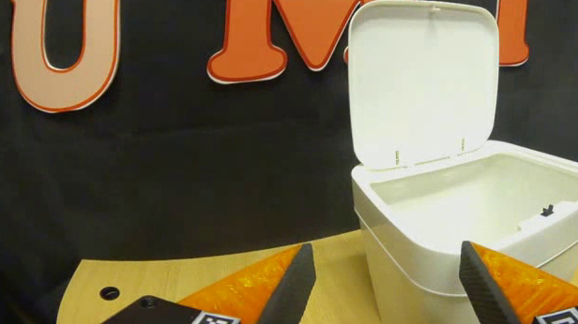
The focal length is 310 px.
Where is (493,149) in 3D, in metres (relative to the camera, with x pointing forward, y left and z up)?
(0.343, -0.276, 0.012)

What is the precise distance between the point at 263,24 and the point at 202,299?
41.9 cm

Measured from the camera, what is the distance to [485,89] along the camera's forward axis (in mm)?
329

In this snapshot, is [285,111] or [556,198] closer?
[556,198]

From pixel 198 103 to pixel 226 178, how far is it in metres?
0.157

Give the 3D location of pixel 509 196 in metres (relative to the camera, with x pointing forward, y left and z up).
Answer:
(0.326, -0.289, -0.065)

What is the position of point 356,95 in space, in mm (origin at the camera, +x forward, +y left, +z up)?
(316, -72, 84)

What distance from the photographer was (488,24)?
28.3cm

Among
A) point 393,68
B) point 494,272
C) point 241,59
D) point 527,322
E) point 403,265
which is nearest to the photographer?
point 527,322

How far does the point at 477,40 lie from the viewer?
29.5 cm

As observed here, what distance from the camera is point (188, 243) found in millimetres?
578

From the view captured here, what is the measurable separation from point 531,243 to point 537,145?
660mm

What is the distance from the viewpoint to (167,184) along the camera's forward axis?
51.5 centimetres

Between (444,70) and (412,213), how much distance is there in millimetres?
216

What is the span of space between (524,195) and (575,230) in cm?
14.4

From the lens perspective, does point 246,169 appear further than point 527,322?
Yes

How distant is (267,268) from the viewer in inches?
5.40

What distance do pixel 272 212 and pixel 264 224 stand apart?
0.037 metres

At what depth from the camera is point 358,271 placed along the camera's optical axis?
551 millimetres

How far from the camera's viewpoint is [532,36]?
0.470 metres

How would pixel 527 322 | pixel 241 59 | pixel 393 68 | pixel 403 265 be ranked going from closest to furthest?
pixel 527 322 < pixel 403 265 < pixel 393 68 < pixel 241 59

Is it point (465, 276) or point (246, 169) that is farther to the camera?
point (246, 169)

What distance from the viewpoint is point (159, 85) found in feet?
1.423
